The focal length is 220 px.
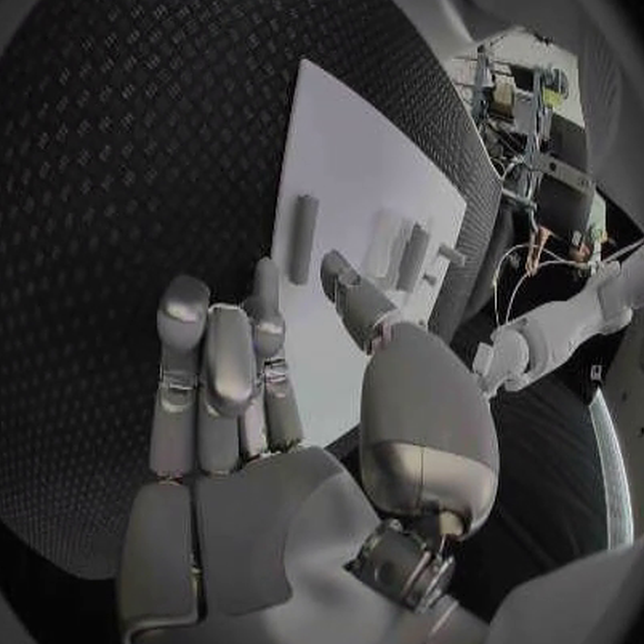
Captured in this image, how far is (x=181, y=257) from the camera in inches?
4.39

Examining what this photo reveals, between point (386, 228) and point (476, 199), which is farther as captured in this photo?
point (476, 199)

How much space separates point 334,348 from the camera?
9.53 inches

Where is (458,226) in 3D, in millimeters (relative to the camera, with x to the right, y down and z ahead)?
(269, -148, 361)

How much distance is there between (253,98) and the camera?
3.84 inches

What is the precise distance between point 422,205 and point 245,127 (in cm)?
22.5

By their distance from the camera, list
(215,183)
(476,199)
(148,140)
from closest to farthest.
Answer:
(148,140), (215,183), (476,199)

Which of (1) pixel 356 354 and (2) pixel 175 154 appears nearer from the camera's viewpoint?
(2) pixel 175 154

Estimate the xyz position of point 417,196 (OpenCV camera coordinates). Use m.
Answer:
(0.117, -0.121, 0.232)

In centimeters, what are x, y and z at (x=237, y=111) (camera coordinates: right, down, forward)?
(-4.7, -9.8, 9.6)

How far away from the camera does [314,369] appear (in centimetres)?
23.7

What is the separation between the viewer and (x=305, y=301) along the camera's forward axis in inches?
7.43

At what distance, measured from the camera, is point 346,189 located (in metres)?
0.166

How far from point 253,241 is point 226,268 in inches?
0.94

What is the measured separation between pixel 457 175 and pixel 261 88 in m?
0.328

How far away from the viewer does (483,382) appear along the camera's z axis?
0.368 metres

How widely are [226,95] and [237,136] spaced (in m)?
0.022

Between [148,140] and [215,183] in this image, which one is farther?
[215,183]

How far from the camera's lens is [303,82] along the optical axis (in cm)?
10.7

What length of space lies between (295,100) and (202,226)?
8.9 centimetres

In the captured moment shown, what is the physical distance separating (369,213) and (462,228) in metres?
0.317

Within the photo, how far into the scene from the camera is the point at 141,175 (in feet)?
0.257

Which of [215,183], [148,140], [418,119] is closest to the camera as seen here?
[148,140]
